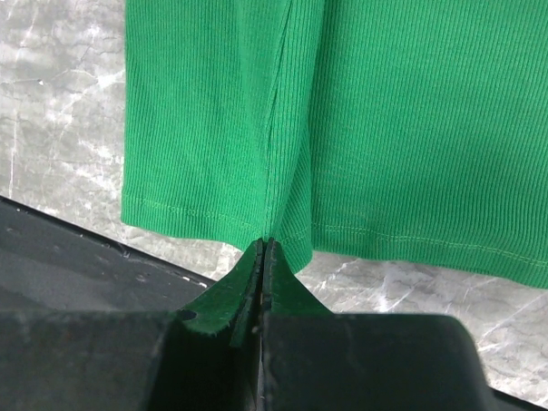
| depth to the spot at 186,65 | 17.2 centimeters |
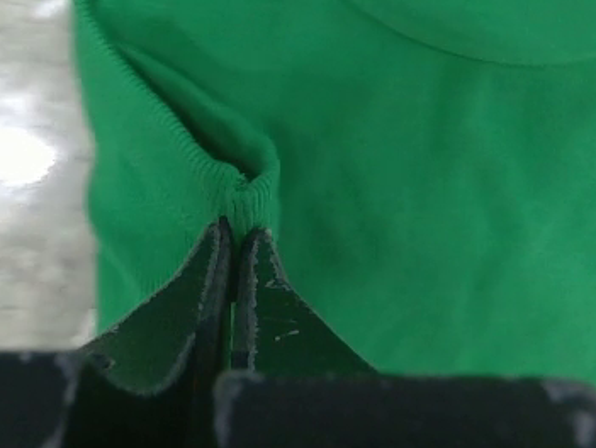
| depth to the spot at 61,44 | 18.0 centimeters |
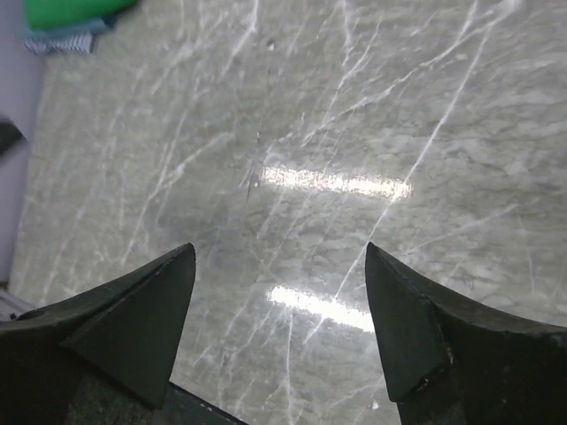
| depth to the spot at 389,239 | 31.4 centimeters |
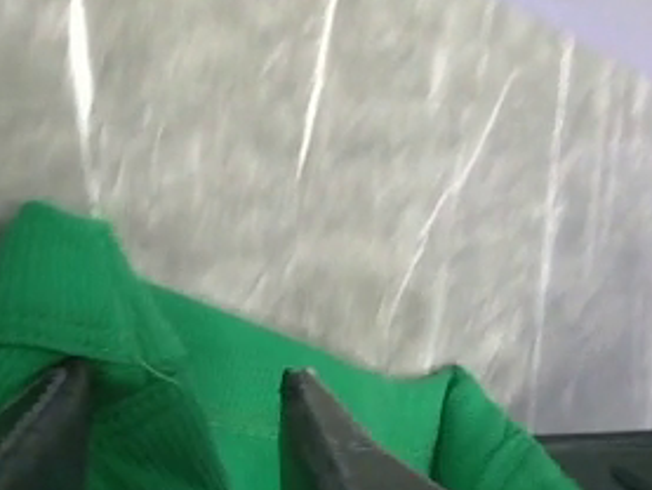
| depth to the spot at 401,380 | 24.9 centimeters |
